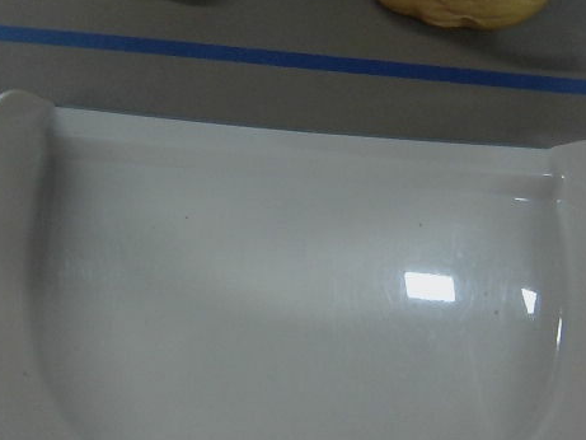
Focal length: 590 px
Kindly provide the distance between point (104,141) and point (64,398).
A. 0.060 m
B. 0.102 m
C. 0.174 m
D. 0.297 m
B. 0.102 m

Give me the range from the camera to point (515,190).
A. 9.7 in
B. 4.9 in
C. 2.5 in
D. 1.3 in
A. 9.7 in

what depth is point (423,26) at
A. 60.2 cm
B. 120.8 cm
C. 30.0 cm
C. 30.0 cm

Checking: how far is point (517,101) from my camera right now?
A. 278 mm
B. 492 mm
A. 278 mm

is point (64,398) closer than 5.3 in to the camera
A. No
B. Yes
A. No

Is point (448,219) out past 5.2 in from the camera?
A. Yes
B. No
A. Yes

